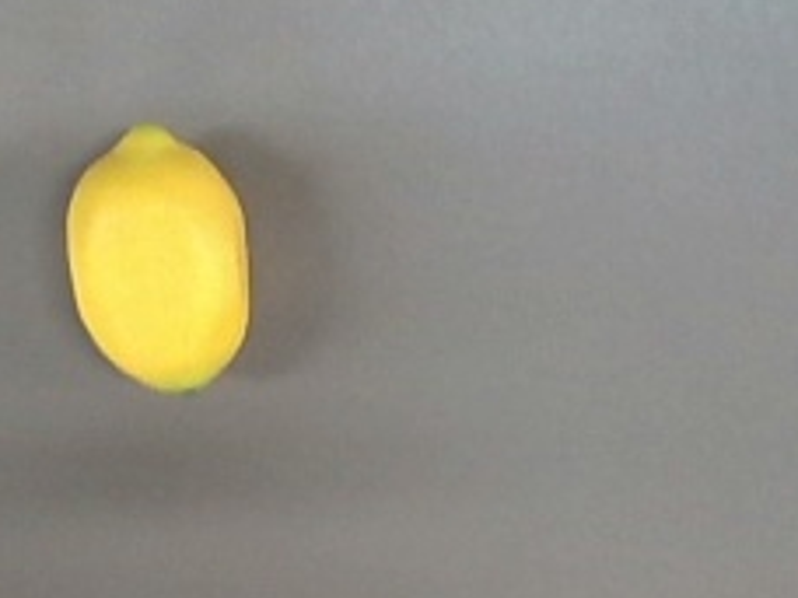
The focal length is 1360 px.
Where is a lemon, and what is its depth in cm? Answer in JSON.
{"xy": [159, 232], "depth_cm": 43.8}
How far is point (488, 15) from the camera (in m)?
0.477
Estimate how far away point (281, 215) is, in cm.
49.7
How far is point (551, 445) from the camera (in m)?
0.521
